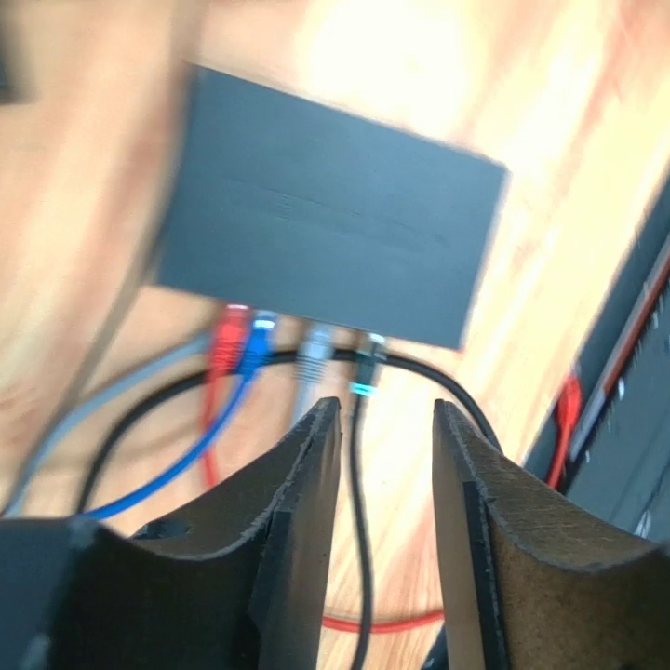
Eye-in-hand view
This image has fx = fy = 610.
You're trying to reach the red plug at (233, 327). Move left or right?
left
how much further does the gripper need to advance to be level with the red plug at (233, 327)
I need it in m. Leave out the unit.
0.114
